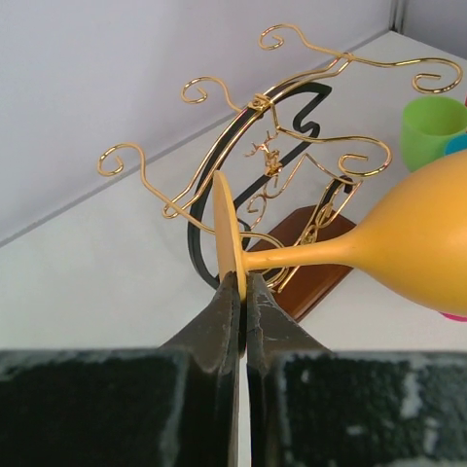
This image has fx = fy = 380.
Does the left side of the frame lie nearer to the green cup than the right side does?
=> no
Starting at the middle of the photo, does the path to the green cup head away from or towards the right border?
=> towards
